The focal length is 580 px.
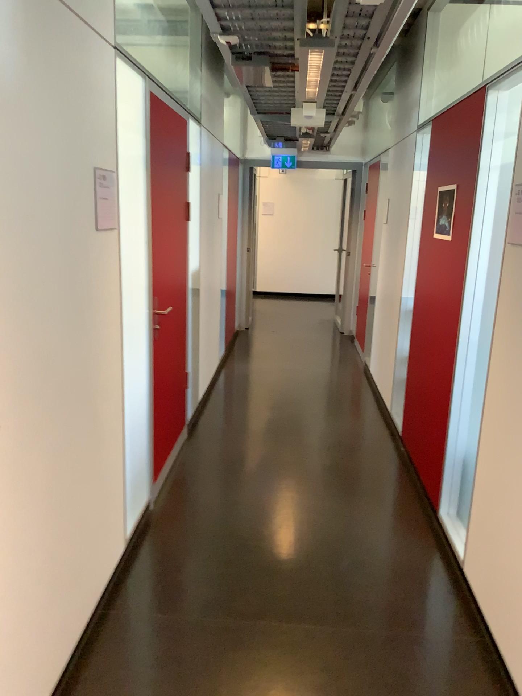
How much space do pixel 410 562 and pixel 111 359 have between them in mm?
1656

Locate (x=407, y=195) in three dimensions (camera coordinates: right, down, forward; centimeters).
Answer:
(111, -108, 433)

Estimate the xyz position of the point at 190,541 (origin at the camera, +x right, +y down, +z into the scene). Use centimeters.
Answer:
(-34, 98, 282)

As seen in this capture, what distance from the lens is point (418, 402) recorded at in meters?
3.47

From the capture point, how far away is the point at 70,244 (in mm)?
1804

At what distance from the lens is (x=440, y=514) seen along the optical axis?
292cm

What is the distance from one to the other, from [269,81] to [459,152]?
1137 mm

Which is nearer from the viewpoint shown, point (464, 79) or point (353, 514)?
point (353, 514)

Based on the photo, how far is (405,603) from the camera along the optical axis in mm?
2404

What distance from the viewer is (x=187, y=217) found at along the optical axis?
3.72m

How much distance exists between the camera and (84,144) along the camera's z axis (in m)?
1.88

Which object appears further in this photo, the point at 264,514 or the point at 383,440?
the point at 383,440

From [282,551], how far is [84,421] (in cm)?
127

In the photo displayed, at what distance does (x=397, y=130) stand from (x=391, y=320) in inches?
61.8

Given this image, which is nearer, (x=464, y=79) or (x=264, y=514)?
(x=264, y=514)

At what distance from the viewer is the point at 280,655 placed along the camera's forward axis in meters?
2.12

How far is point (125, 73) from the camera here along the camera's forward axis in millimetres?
2322

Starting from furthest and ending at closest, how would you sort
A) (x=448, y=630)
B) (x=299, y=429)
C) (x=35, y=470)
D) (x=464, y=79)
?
(x=299, y=429)
(x=464, y=79)
(x=448, y=630)
(x=35, y=470)

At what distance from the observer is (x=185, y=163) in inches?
143

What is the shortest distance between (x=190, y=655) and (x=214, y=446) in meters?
1.92

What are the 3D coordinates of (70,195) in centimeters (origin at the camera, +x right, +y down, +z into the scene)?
(-58, -44, 178)

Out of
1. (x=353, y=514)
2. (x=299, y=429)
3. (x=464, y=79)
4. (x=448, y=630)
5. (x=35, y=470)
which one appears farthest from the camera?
(x=299, y=429)

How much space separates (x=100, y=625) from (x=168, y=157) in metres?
2.33
